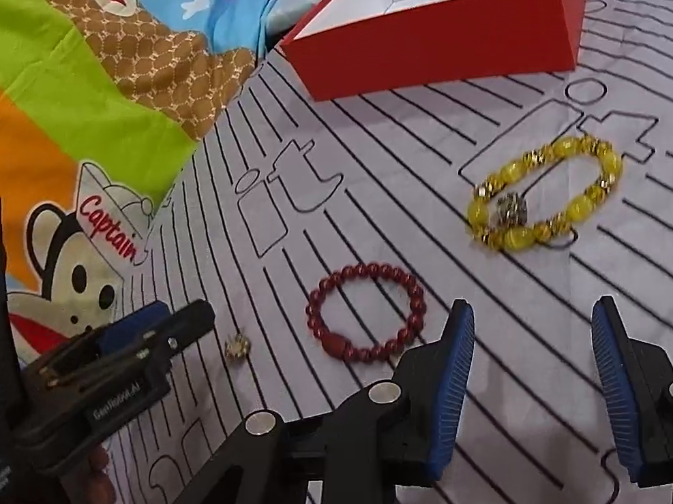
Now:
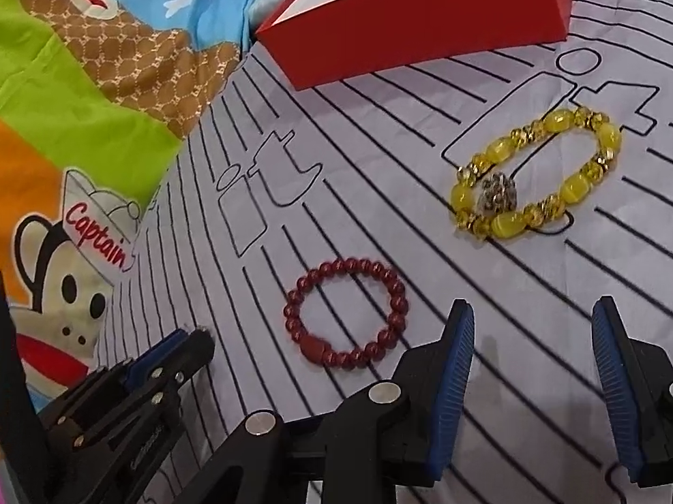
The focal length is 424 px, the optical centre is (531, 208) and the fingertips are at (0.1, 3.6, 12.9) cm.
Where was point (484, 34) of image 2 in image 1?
[498, 61]
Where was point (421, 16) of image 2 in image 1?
[440, 41]
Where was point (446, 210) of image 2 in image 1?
[462, 223]
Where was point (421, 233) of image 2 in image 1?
[439, 243]
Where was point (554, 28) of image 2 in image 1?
[563, 58]
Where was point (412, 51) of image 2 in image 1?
[430, 72]
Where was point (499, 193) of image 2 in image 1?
[512, 209]
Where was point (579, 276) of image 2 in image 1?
[582, 286]
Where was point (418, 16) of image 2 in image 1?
[437, 41]
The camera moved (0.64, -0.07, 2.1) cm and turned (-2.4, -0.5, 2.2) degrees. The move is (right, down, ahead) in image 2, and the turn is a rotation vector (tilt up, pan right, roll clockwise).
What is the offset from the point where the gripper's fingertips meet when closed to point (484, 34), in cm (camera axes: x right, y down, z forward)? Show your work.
Match in image 1: (498, 61)
Lens distortion: too large to triangulate
Estimated depth ≈ 24.7 cm
Right of the camera ≈ -2.9 cm
Down from the camera ≈ -10.9 cm
From the fingertips = (right, down, depth) - fingertips = (-2.9, -10.9, 24.7) - (0.1, 3.6, 12.9) = (-3.0, -14.5, 11.8) cm
Is that point where the fingertips would close? no
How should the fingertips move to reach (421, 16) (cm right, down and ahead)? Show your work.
Match in image 1: (440, 41)
Lens distortion: too large to triangulate
Estimated depth ≈ 23.8 cm
Right of the camera ≈ -6.9 cm
Down from the camera ≈ -12.0 cm
From the fingertips = (right, down, depth) - fingertips = (-6.9, -12.0, 23.8) - (0.1, 3.6, 12.9) = (-7.0, -15.6, 10.9) cm
Is that point where the fingertips would close? no
